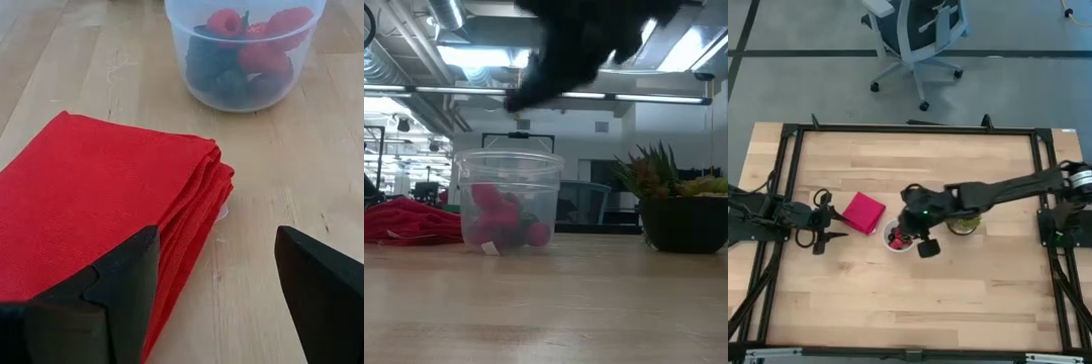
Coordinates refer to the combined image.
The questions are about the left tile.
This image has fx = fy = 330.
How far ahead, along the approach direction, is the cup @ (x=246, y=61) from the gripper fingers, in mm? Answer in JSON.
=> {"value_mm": 102}
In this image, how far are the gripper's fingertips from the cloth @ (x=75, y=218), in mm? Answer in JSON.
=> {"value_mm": 69}
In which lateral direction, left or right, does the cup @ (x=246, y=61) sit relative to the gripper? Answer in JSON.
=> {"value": "right"}
